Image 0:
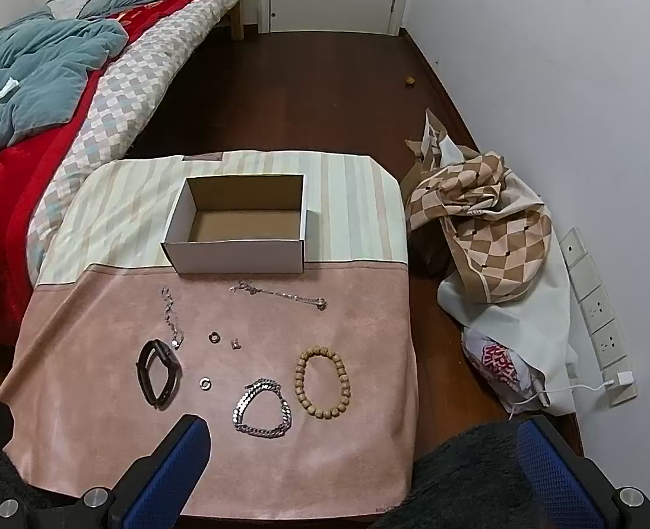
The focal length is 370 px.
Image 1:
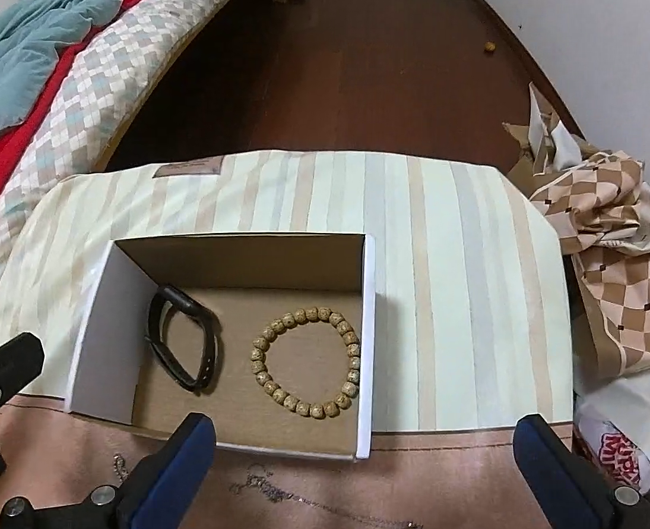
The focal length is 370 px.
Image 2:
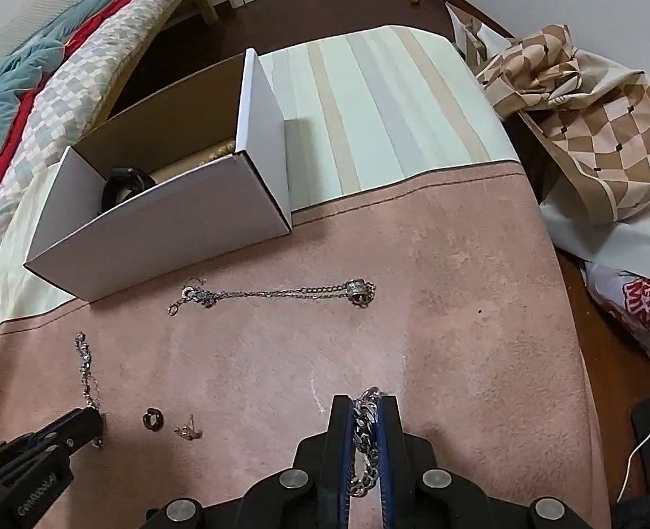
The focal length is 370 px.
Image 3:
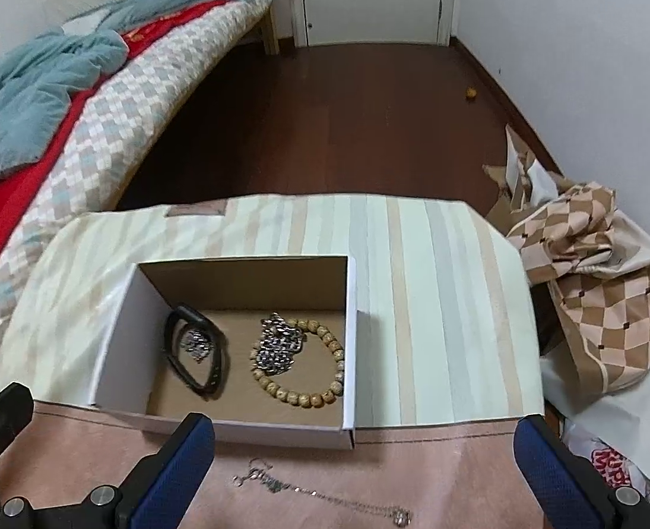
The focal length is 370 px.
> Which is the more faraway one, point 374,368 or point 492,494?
Point 374,368.
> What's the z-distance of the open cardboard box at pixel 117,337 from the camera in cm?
~23.7 centimetres.
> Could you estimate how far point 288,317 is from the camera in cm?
~30.4 centimetres.
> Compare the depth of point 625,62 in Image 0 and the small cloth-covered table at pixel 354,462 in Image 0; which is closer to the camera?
The small cloth-covered table at pixel 354,462 in Image 0.
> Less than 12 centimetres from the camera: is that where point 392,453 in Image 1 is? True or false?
False.
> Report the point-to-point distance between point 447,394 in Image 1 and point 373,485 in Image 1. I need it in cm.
~7.7 centimetres.
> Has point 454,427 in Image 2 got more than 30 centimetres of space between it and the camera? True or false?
False.
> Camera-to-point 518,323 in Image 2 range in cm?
~15.9 centimetres.
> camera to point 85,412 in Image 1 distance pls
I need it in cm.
~18.0 centimetres.
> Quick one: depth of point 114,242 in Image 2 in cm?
~19.3 centimetres.
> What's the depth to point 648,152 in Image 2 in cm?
~38.5 centimetres.
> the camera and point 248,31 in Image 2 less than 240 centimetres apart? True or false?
True.
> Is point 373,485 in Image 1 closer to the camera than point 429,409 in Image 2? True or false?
False.
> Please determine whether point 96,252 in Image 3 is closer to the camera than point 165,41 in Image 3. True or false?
True.
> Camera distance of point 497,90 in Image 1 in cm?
~110.3 centimetres.
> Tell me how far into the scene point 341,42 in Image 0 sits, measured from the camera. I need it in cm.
~201.9 centimetres.
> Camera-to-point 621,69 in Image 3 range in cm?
~57.9 centimetres.
